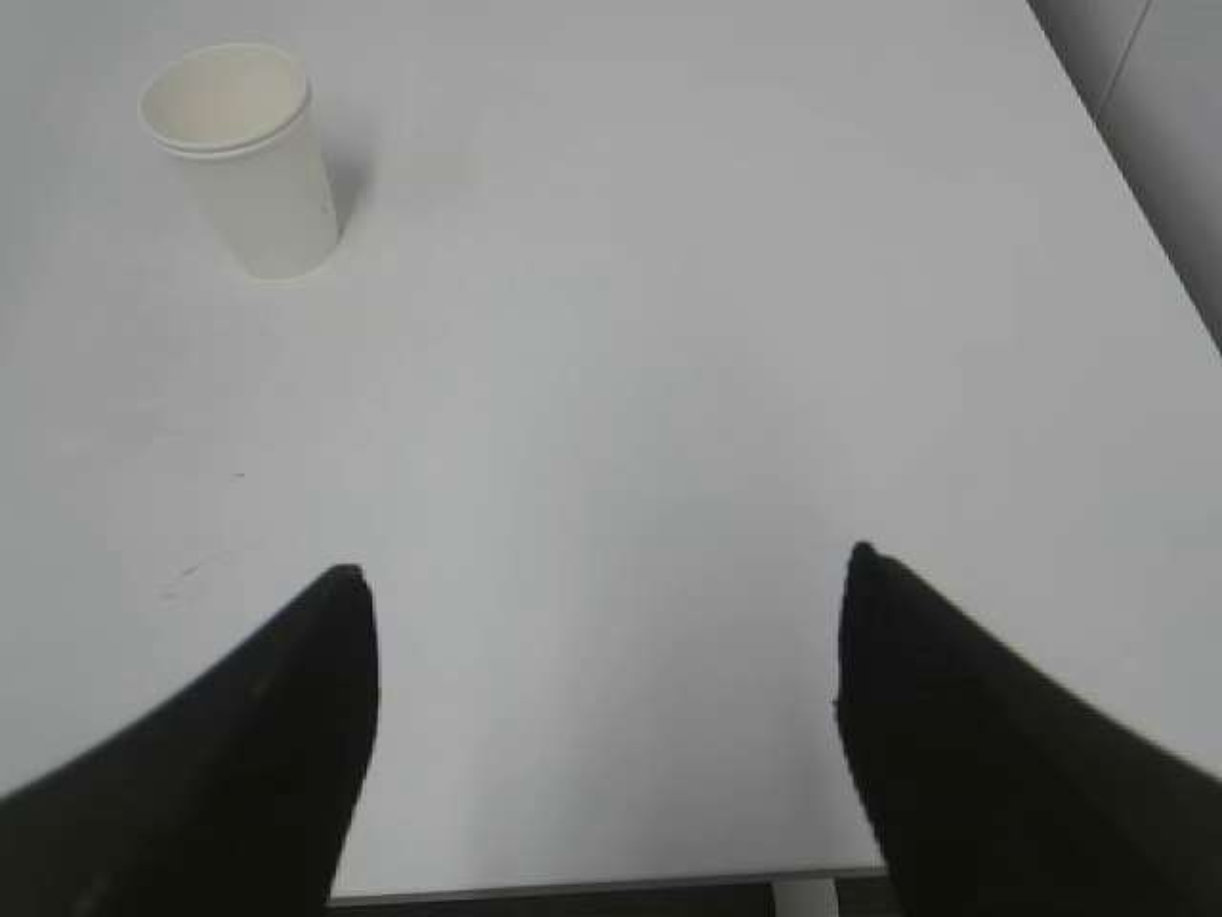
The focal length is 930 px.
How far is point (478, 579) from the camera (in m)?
0.368
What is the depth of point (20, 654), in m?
0.355
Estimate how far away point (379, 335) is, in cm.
44.2
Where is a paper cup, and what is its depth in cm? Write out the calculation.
Location: (243, 161)
Endpoints: (199, 196), (310, 119)
Apparent size = sqrt((310 - 199)**2 + (196 - 119)**2) = 135 px
True size ~ 5.9 cm
Distance from the camera = focal length * true size / apparent size = 930 * 5.9 / 135 = 40.6 cm
